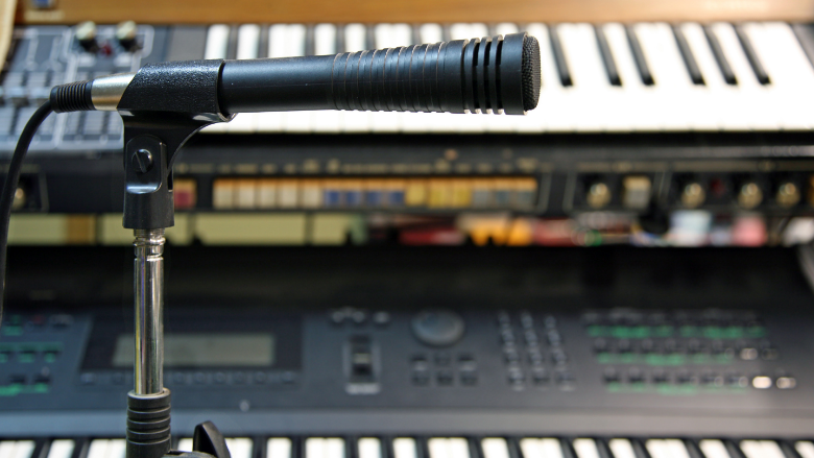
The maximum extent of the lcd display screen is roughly 0.145m.
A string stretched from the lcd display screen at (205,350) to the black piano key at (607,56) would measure 0.461m.
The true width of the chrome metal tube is 0.015m.
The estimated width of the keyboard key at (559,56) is 0.010m.
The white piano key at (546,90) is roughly 0.021m across.
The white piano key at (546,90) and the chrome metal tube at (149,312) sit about 0.449m from each other.
